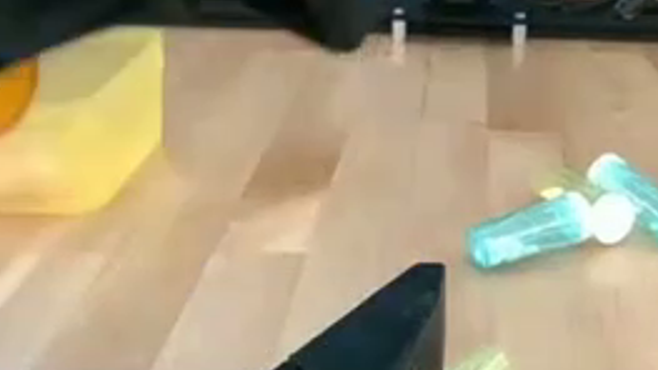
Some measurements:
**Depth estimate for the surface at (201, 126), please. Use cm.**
62cm

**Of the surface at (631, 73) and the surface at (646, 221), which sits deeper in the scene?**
the surface at (631, 73)

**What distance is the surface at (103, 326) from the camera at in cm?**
41cm

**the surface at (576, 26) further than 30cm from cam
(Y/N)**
Y

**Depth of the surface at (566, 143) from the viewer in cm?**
56cm

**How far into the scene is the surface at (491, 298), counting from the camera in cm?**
40cm

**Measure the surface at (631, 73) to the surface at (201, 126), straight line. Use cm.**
37cm

